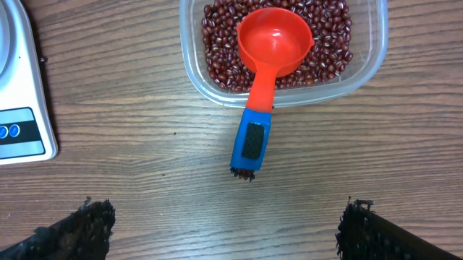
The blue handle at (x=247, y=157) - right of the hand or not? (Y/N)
Y.

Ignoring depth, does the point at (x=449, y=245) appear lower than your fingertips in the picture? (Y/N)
Y.

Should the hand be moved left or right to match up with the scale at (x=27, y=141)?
left

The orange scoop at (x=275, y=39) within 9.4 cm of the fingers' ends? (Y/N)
N.

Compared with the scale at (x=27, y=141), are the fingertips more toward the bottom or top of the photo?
Bottom.

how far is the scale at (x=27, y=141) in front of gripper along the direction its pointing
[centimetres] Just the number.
16.1

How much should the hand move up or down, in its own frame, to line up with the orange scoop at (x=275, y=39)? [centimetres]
5.6 up

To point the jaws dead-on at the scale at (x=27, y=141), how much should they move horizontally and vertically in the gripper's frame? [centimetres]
23.0 left, then 5.1 down

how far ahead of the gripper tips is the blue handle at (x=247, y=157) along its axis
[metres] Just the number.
0.074

